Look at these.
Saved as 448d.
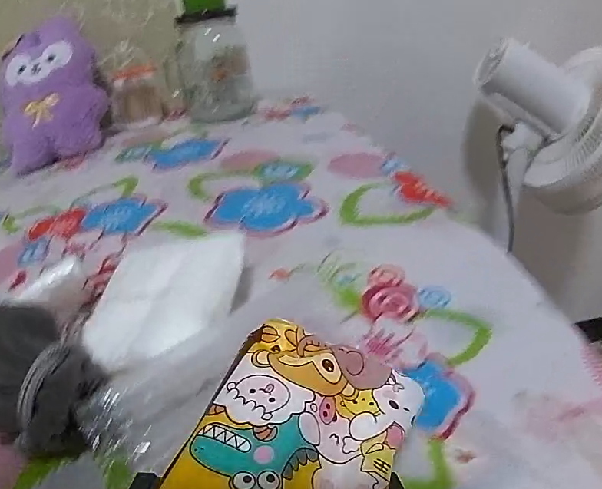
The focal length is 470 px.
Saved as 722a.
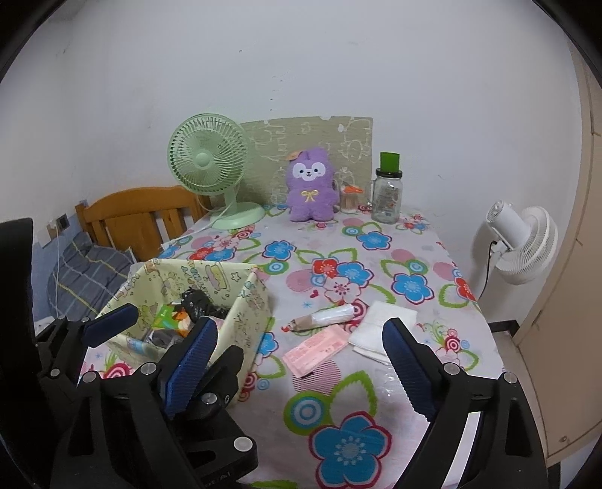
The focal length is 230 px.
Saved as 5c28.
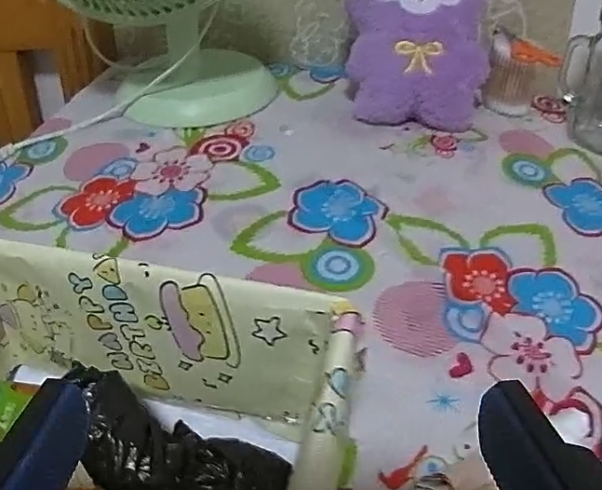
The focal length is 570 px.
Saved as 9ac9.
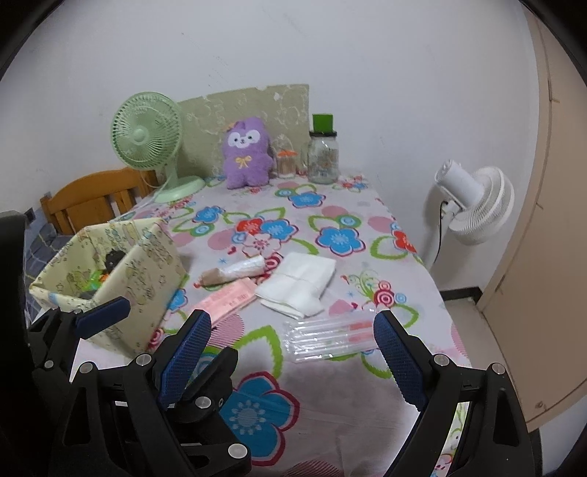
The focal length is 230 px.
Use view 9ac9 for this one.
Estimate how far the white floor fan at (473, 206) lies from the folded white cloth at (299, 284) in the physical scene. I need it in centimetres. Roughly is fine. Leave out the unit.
65
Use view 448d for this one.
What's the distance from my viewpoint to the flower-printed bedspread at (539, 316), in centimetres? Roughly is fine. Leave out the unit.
21
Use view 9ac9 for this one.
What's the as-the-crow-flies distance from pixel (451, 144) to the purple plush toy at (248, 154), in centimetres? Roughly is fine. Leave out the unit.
71
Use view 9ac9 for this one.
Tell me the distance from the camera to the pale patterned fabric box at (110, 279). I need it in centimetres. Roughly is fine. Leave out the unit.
16
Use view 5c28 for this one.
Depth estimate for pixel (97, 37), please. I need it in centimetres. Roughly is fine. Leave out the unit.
67
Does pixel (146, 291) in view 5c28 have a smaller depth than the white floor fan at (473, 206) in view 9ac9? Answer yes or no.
yes
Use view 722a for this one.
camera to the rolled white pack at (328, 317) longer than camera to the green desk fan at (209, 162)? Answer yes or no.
no
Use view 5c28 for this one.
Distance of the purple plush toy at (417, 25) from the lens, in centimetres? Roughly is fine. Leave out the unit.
51
